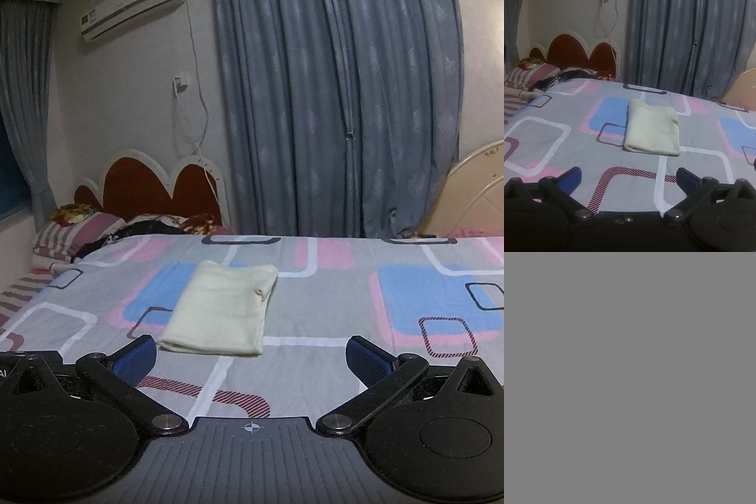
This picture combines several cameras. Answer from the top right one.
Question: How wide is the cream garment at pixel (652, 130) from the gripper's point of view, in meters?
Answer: 0.176m.

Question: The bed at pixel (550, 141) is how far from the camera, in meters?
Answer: 0.440m.

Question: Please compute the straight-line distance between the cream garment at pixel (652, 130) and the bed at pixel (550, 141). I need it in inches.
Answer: 13.0in.

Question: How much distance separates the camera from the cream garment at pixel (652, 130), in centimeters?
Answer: 50.0cm.

